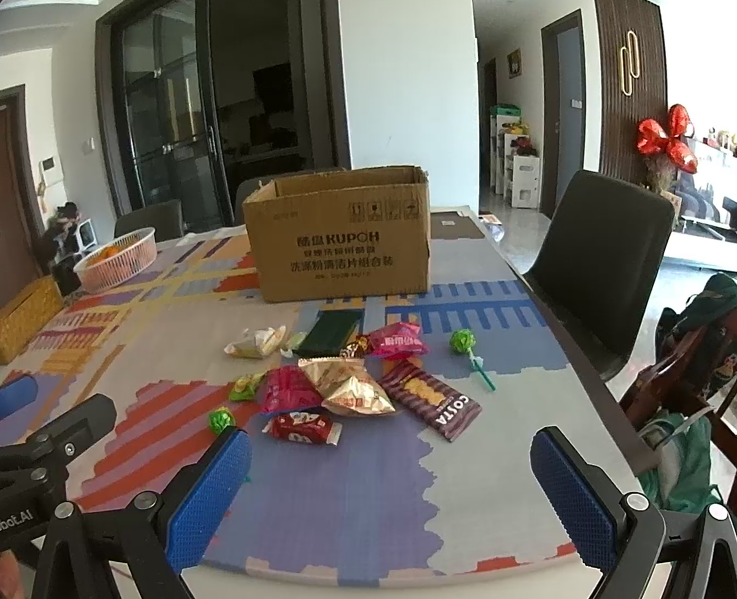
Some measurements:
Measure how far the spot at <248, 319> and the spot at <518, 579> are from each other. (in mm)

423 mm

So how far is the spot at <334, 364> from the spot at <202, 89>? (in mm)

1893 mm

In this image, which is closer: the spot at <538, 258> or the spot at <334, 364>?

the spot at <334, 364>

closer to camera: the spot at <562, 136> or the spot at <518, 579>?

the spot at <518, 579>

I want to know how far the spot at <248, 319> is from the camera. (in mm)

445 mm

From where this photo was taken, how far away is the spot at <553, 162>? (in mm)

3041 mm

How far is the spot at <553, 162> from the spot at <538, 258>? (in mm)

2938 mm

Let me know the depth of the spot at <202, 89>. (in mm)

1434 mm

